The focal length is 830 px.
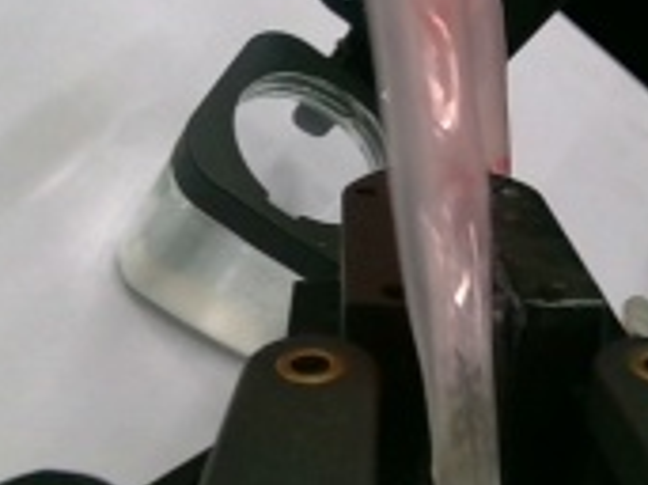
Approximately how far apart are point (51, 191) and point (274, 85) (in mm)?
94

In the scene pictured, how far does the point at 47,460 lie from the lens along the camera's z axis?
25.8cm

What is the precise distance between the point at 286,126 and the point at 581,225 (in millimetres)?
170

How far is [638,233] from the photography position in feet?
1.477

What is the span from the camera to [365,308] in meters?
0.084

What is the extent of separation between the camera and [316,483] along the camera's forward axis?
62 mm

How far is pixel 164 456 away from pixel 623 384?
0.227 meters

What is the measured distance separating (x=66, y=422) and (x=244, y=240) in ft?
0.281

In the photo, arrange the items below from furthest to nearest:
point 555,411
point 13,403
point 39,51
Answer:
1. point 39,51
2. point 13,403
3. point 555,411

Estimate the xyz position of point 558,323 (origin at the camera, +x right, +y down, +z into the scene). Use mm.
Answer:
(22, 8, 78)

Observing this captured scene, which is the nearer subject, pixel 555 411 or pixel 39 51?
pixel 555 411

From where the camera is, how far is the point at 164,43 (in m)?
0.358

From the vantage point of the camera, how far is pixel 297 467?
0.063 metres

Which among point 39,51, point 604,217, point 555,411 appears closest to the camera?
point 555,411

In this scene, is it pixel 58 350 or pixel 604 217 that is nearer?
pixel 58 350

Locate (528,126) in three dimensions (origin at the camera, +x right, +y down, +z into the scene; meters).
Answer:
(0.113, -0.063, 0.447)

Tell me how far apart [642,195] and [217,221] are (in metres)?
0.309

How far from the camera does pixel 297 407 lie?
70 millimetres

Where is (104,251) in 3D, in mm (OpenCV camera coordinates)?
(-79, 3, 300)

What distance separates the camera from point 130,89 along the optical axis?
33.8 cm

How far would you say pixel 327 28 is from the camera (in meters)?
0.412

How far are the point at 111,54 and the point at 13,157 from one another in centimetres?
6.8

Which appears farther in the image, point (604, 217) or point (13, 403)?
point (604, 217)
